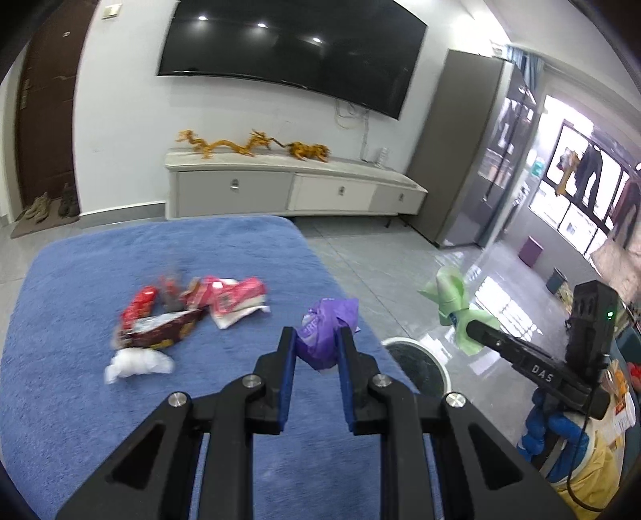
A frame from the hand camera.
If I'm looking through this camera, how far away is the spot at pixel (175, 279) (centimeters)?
32.7 centimeters
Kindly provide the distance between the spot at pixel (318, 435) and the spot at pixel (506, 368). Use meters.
1.387 meters
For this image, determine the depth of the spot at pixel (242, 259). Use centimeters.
40.1 centimeters
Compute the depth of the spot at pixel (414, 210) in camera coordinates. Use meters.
1.913 meters
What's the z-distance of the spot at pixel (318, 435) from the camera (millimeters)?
214 millimeters
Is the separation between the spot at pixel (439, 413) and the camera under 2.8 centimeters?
no
